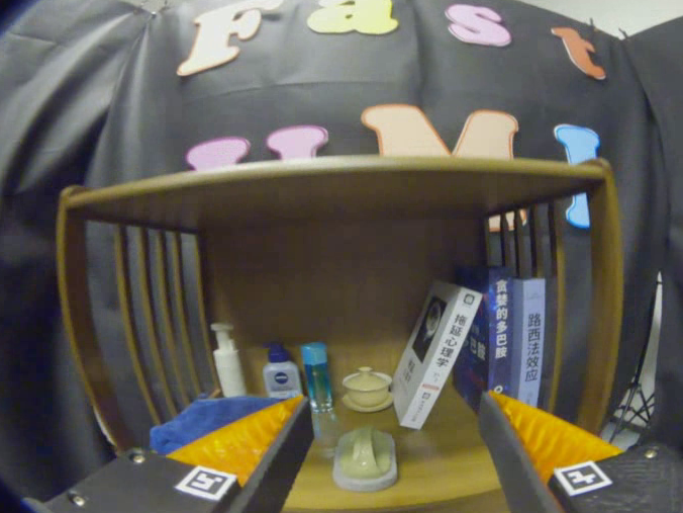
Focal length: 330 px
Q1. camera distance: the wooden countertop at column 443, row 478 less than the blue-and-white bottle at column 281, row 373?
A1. Yes.

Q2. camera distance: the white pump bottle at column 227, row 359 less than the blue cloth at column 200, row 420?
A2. No.

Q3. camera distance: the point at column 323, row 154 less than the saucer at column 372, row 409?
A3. No.

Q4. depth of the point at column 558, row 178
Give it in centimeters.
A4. Approximately 26.2 centimeters.

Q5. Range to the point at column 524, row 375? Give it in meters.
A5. Approximately 0.356 meters.

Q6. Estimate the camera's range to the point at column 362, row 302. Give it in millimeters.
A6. Approximately 595 millimeters.

